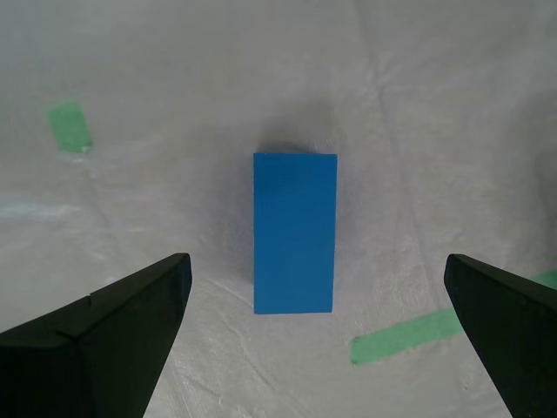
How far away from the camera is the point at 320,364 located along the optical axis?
0.719ft

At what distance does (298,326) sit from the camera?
21.4 centimetres

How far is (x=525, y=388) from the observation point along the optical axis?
0.07m

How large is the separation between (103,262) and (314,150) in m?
0.14

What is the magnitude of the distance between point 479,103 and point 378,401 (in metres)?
0.20

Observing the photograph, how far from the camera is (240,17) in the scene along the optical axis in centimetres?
18.4

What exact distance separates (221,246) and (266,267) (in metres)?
0.05

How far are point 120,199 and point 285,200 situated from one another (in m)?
0.10

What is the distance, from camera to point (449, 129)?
0.20m

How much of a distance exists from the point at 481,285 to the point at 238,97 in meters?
0.15

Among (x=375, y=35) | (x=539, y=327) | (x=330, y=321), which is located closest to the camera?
(x=539, y=327)

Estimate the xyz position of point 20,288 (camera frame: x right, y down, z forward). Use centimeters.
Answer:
(-15.6, 4.5, 19.8)

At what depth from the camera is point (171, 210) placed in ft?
0.65

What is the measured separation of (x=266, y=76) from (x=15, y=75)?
134mm

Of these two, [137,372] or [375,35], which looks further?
[375,35]

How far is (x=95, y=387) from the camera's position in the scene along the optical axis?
0.06 m

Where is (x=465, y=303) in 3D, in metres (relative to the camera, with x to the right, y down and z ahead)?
(0.051, 0.026, 0.095)

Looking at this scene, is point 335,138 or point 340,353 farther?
point 340,353

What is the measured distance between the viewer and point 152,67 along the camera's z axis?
0.18 meters

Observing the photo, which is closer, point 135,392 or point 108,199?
point 135,392

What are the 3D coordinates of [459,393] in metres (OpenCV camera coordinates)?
(0.119, 0.124, 0.231)

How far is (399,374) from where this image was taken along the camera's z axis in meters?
0.23

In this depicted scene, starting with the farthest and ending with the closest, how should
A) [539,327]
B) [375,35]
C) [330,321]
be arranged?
1. [330,321]
2. [375,35]
3. [539,327]
